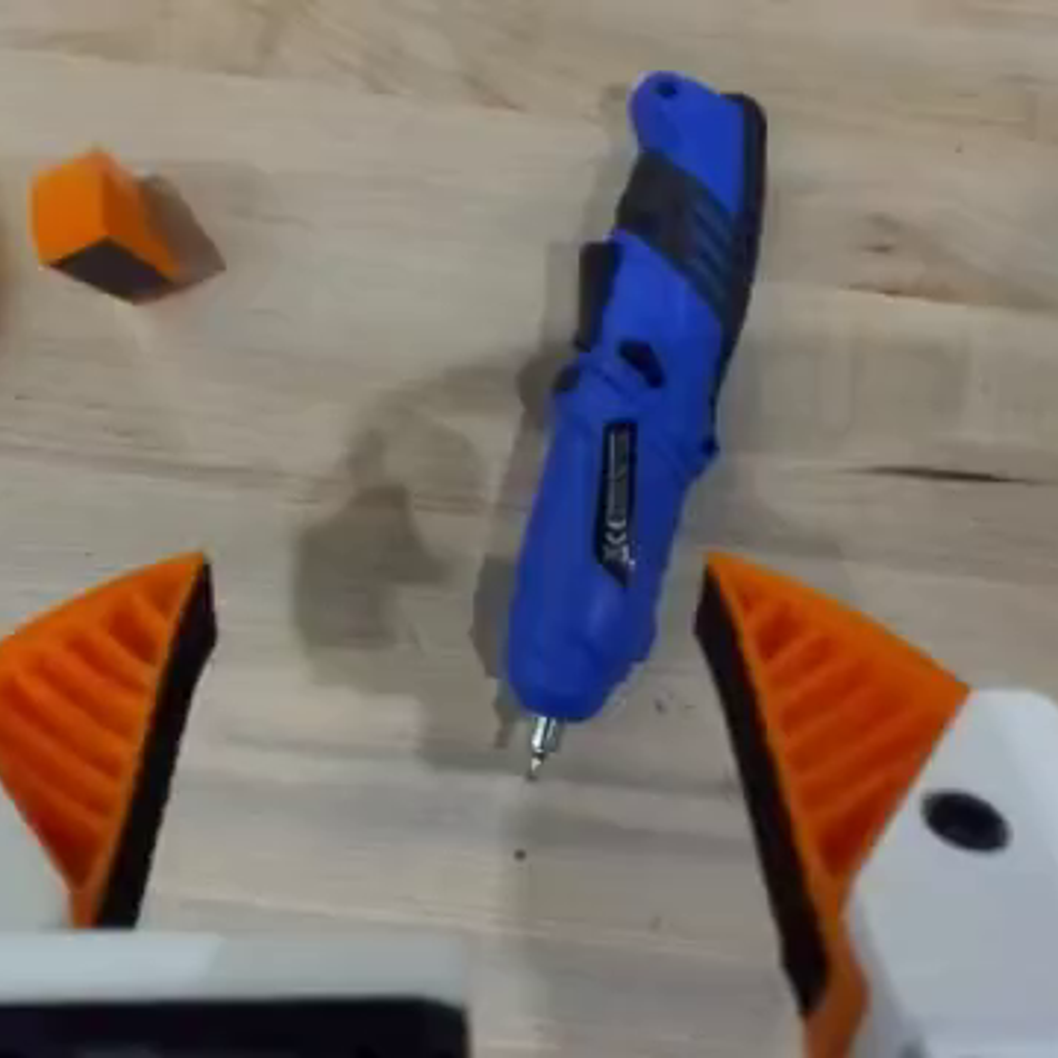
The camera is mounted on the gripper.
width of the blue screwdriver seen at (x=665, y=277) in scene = 5 cm.
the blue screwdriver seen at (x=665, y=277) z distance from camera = 33 cm.
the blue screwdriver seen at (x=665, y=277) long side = 20 cm.
